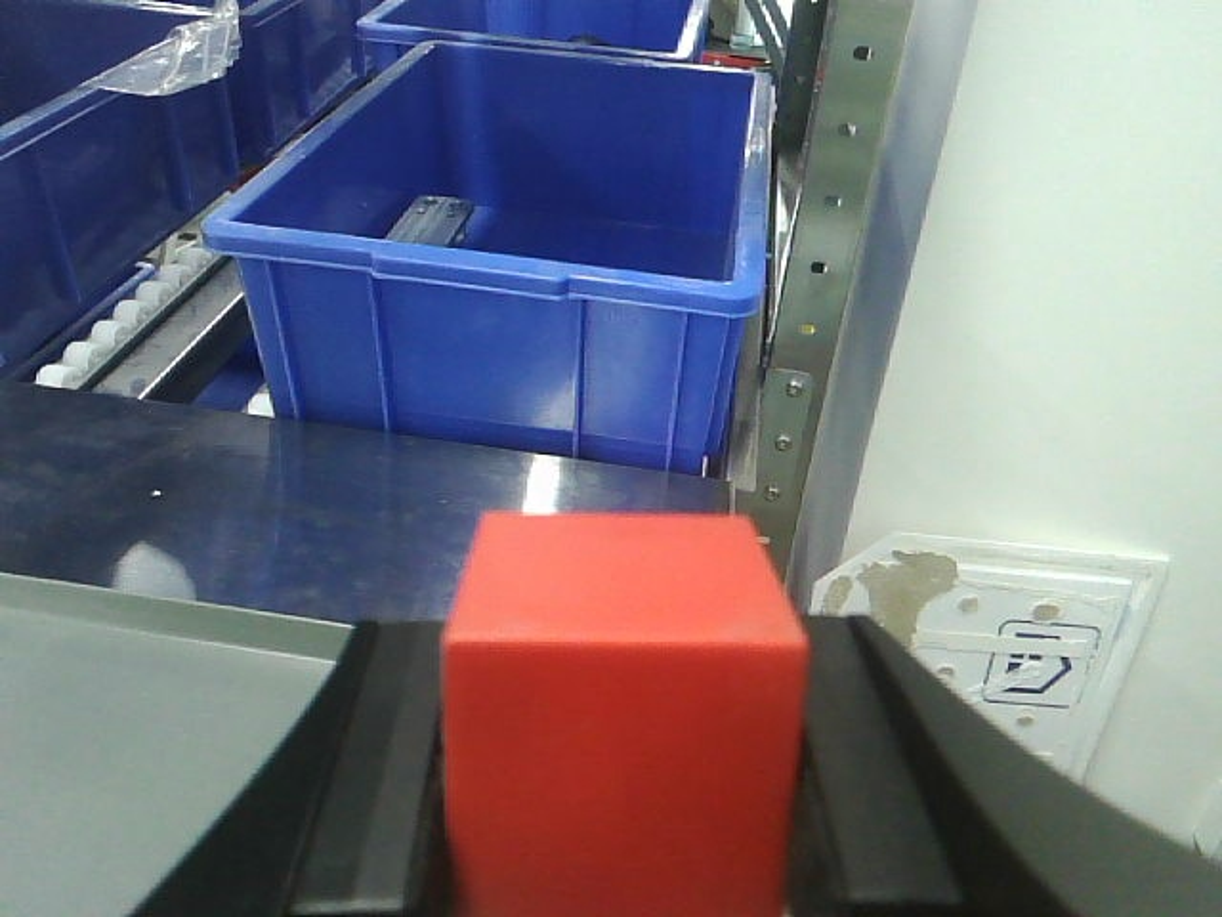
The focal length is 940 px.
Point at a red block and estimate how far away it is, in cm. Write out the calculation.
Pixel: (625, 650)
Edges: (443, 715), (799, 715)
Span in the image = 799 - 443 = 356 px
True span ≈ 3.2 cm
Distance from the camera = focal length · true span / span in the image = 940 · 3.2 / 356 = 8.4 cm
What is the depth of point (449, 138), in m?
0.992
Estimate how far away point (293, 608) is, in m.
0.499
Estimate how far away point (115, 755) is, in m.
0.406
